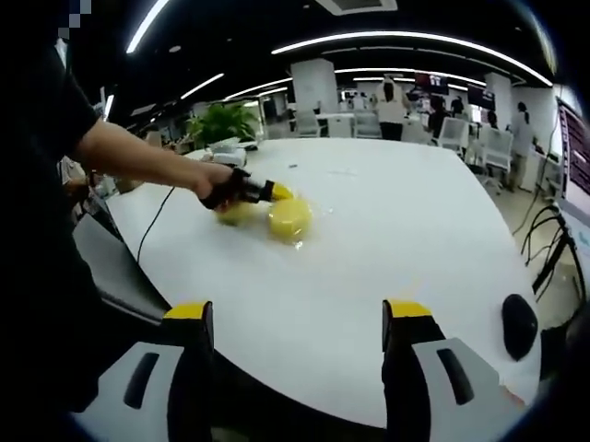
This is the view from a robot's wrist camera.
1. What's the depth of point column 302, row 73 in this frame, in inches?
174in
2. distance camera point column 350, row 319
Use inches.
8in
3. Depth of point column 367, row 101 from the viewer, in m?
4.50m
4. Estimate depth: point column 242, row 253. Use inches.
13in
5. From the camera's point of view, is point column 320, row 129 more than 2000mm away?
yes
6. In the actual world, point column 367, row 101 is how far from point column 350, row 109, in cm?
54cm
